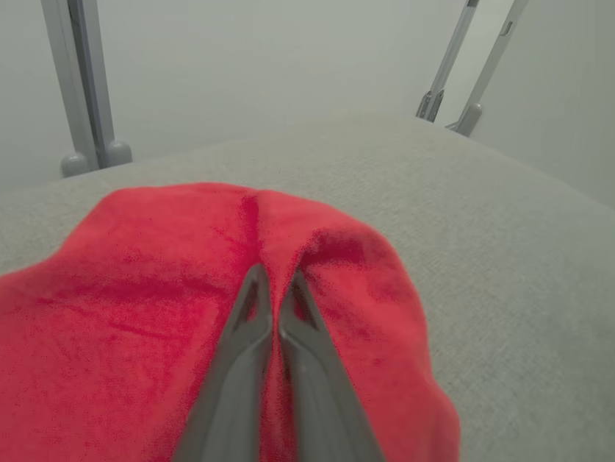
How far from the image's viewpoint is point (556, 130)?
0.818m

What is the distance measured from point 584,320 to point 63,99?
2.156 feet

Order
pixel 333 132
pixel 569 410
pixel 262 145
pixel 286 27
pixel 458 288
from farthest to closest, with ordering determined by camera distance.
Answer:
pixel 286 27 → pixel 333 132 → pixel 262 145 → pixel 458 288 → pixel 569 410

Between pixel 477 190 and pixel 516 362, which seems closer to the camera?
pixel 516 362

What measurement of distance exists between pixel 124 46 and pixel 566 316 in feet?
2.062

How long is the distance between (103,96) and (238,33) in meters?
0.260

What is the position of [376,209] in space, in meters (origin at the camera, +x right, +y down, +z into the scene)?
(0.063, -0.020, 0.336)

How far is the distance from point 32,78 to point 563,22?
3.175 feet

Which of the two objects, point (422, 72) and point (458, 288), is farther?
point (422, 72)

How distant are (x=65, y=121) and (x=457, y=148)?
1.898ft

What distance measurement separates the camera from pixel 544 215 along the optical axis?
1.370 feet

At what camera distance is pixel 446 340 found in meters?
0.231

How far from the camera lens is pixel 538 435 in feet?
0.653

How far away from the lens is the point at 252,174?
1.101ft

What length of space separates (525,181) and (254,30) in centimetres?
51.3

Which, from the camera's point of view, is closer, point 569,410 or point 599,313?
point 569,410

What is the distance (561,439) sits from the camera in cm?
20.2

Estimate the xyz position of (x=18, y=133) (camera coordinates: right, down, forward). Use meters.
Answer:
(-0.401, -0.136, 0.470)

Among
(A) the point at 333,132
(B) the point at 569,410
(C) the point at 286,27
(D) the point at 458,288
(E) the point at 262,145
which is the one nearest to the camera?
(B) the point at 569,410

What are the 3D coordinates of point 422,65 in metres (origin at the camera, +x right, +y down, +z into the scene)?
(0.335, -0.484, 1.094)

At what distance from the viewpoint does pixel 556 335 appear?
0.869 feet

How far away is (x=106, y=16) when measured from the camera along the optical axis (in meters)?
0.484

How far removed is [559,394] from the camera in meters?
0.225
